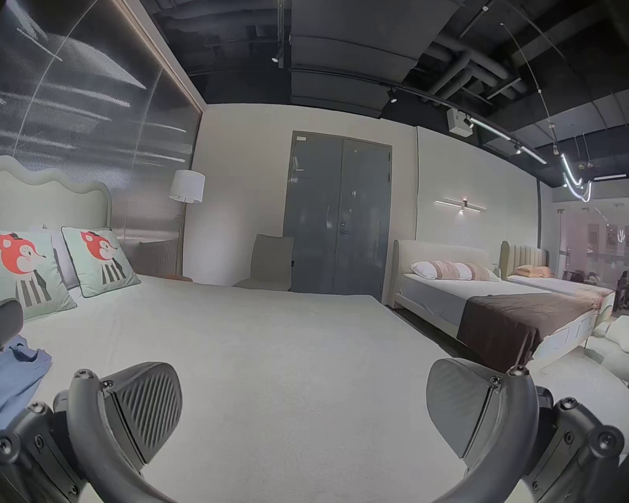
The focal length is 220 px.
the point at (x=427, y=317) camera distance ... 2053 mm
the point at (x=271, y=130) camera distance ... 2784 mm
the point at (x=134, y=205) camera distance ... 1624 mm
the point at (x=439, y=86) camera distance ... 2511 mm
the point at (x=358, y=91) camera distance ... 2376 mm
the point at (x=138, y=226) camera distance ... 1736 mm
